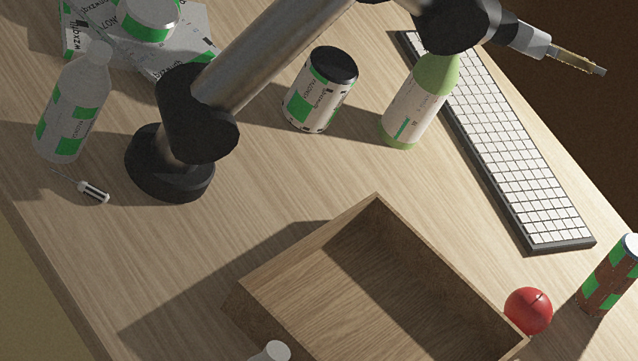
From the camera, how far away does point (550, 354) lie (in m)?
2.36

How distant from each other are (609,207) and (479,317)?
0.42 metres

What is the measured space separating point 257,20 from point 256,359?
424mm

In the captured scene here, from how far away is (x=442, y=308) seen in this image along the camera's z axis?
232.6 cm

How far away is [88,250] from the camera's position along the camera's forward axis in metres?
2.14

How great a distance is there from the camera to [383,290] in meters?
2.30

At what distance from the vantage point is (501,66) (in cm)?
440.8

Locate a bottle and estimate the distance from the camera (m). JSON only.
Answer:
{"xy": [418, 100], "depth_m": 2.447}

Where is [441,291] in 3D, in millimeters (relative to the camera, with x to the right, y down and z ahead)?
(164, 149, 2328)

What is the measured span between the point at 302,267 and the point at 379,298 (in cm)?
11.3

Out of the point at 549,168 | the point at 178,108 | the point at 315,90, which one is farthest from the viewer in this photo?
the point at 549,168

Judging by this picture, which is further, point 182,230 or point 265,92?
point 265,92

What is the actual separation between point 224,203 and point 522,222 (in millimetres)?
465

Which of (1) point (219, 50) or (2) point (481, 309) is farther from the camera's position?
(1) point (219, 50)

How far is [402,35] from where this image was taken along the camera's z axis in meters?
2.67

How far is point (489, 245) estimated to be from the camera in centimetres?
245.7

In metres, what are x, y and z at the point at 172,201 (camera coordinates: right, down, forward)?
(-0.189, 0.027, 2.240)

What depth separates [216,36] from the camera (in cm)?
250.8
